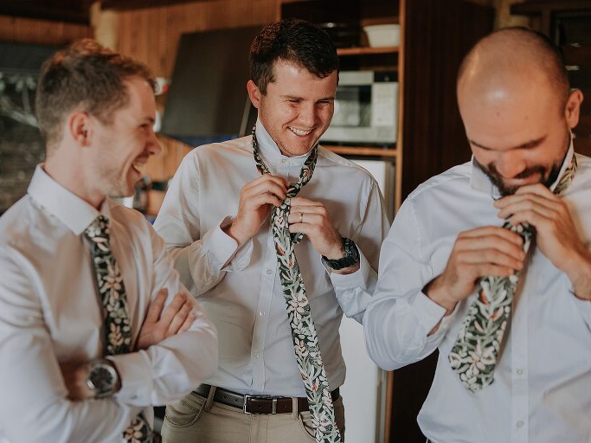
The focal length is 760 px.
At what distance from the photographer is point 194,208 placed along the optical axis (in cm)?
210

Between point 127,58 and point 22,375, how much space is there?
628mm

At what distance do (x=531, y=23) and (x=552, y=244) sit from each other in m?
2.52

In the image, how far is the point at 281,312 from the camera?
6.57ft

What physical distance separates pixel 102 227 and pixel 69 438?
40cm

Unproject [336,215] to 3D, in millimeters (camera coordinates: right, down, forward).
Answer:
(113, -16, 2107)

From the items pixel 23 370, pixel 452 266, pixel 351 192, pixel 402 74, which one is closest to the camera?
pixel 23 370

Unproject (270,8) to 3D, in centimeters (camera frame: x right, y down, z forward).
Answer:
(-16, -134, 477)

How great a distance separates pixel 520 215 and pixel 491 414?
43cm

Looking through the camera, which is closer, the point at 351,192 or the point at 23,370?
the point at 23,370

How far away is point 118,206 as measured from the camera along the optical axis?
5.42 feet

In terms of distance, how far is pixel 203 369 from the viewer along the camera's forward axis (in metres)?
1.53

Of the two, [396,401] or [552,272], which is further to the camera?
[396,401]

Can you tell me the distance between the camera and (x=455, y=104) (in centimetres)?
373

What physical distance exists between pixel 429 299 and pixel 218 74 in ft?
11.6

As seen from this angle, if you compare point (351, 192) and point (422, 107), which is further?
point (422, 107)

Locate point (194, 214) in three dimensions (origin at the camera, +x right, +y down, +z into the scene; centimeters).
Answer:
(-28, -2, 211)

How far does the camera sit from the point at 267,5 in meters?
4.79

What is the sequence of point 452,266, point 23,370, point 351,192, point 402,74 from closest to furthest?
point 23,370, point 452,266, point 351,192, point 402,74

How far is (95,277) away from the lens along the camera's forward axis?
4.79 feet

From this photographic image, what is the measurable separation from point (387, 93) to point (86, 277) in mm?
2408

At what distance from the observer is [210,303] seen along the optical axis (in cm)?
204

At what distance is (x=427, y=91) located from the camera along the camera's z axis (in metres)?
3.57
